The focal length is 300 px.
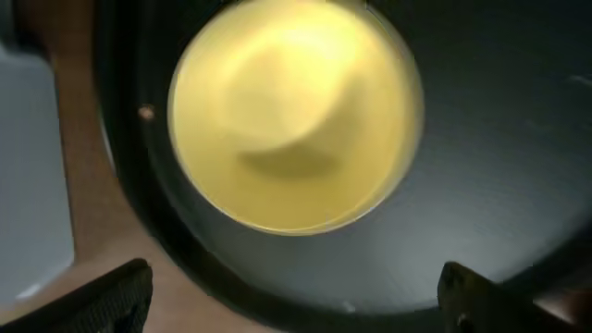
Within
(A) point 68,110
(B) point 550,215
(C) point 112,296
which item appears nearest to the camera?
(C) point 112,296

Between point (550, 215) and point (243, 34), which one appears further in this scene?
point (550, 215)

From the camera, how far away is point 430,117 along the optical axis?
19.1 cm

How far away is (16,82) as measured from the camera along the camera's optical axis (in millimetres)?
160

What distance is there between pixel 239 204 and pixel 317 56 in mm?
103

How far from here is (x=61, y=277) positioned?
242 millimetres

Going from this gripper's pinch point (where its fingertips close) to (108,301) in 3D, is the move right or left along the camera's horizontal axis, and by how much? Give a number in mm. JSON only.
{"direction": "left", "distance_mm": 46}

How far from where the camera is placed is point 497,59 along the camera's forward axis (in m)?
0.18

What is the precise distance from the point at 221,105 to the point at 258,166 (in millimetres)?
44

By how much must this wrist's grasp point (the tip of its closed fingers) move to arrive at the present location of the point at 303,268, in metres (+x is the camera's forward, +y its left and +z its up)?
(0.138, -0.008, -0.045)

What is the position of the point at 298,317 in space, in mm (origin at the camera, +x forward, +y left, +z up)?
(240, -4, -122)

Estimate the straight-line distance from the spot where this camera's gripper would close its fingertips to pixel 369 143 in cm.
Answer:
11.0

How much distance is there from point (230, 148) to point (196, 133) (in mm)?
23

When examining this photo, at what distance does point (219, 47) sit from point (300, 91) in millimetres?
53

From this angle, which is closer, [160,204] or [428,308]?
[160,204]

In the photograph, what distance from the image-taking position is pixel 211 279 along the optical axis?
22.5 centimetres

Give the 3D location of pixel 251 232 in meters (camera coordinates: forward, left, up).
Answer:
(0.223, 0.031, -0.050)

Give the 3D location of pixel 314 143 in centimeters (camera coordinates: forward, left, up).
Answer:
(19.3, -1.3, 1.4)

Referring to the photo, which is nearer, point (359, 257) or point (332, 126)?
point (332, 126)

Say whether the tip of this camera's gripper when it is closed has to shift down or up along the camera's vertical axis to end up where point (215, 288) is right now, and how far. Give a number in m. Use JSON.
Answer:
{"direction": "down", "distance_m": 0.057}

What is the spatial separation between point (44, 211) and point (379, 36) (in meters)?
0.24

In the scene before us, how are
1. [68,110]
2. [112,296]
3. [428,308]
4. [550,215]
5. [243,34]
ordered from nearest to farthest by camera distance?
[112,296], [243,34], [68,110], [550,215], [428,308]

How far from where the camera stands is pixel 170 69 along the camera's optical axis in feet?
0.60

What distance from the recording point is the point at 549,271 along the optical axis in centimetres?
22.5

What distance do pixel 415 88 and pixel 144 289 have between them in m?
0.17

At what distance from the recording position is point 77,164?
0.21m

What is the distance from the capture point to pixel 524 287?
0.23m
